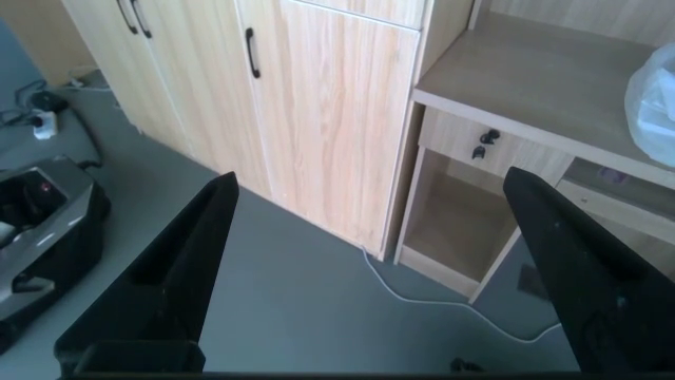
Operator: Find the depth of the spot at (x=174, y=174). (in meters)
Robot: It's 1.161 meters away.
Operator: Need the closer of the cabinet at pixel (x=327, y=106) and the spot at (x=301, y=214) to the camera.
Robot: Pretty sure it's the cabinet at pixel (x=327, y=106).
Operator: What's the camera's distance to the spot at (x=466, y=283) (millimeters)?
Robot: Looks like 891 millimeters.
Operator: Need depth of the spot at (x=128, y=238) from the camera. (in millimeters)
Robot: Approximately 1015 millimeters.
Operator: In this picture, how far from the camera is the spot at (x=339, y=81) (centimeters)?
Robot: 65.3 centimeters or so.
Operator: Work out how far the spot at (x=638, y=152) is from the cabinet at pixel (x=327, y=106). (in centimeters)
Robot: Estimated: 50.8 centimeters.
